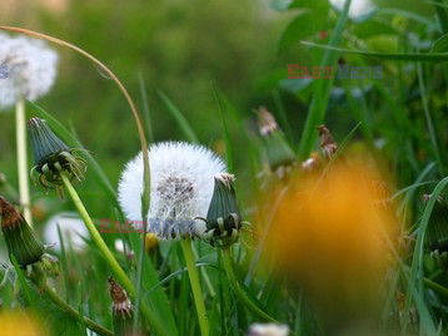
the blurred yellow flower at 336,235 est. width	3.7cm.
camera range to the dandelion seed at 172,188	46.5cm.
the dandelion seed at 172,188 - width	4.3cm.
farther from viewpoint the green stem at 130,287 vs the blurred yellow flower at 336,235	The green stem.
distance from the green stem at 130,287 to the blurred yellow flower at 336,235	13.2cm.
